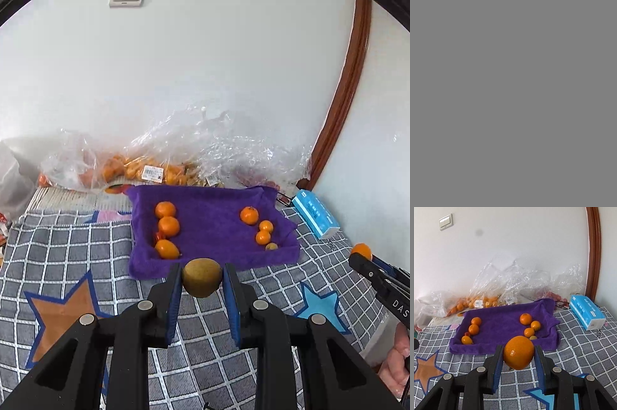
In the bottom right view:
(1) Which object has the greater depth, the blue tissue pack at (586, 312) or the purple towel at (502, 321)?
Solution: purple towel
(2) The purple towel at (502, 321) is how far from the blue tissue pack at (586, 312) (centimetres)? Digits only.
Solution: 32.1
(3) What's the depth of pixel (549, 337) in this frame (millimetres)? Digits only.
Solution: 303
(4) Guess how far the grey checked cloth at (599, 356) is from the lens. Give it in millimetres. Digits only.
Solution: 245
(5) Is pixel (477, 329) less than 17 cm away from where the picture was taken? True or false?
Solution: false
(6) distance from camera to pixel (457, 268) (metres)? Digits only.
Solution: 0.552
